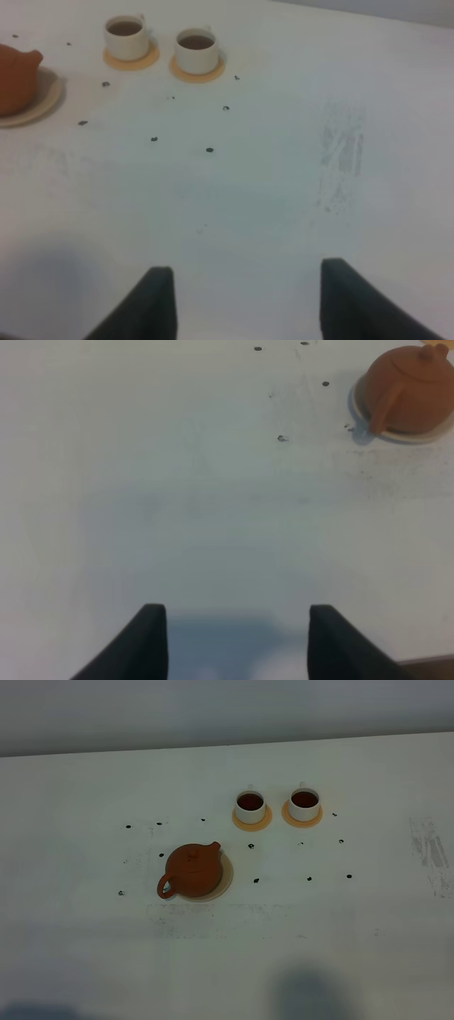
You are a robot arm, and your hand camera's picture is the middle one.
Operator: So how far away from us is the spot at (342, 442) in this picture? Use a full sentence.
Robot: The distance between the lens and the spot at (342, 442) is 43.3 centimetres.
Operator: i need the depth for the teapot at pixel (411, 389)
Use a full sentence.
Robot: The teapot at pixel (411, 389) lies at roughly 39.7 centimetres from the camera.
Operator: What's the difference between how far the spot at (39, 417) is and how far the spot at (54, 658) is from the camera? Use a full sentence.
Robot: From the viewpoint, the spot at (39, 417) is farther than the spot at (54, 658) by approximately 12.8 centimetres.
